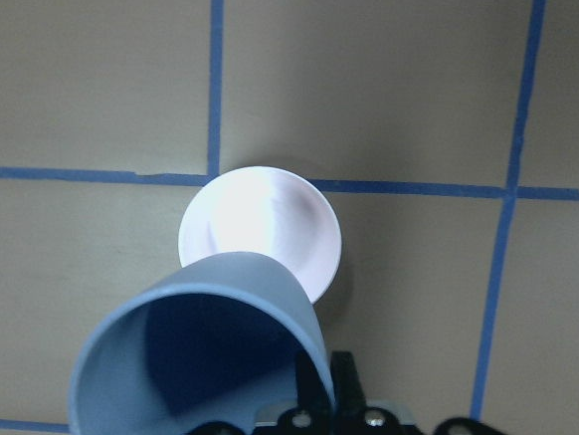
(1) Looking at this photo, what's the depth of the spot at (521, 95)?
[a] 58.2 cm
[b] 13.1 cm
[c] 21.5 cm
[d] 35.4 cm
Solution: [d] 35.4 cm
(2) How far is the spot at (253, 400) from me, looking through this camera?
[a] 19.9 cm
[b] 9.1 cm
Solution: [a] 19.9 cm
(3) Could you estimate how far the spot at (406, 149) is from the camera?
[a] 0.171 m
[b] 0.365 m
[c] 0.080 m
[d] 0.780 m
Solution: [b] 0.365 m
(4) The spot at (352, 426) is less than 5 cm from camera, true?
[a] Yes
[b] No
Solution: [b] No
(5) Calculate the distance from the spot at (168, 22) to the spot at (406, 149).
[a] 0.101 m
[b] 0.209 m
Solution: [b] 0.209 m
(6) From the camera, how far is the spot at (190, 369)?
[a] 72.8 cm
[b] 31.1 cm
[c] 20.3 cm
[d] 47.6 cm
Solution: [c] 20.3 cm
